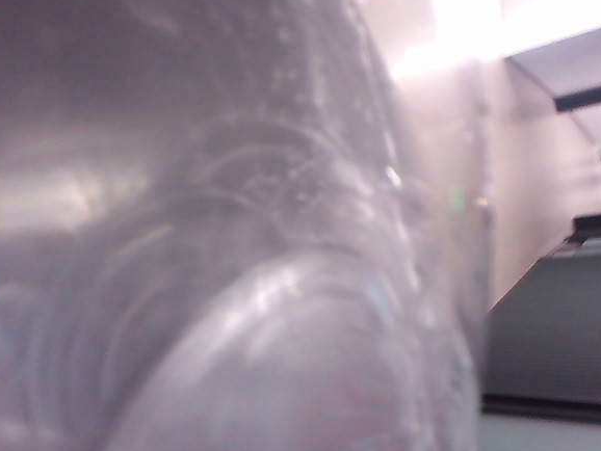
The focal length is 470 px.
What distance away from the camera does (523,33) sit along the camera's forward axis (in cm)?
400.2

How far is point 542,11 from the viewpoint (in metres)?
3.915

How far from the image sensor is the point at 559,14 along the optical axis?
3.830 metres

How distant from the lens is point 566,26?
12.466 feet

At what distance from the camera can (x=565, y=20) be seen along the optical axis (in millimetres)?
3806

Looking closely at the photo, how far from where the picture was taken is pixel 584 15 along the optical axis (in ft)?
12.192
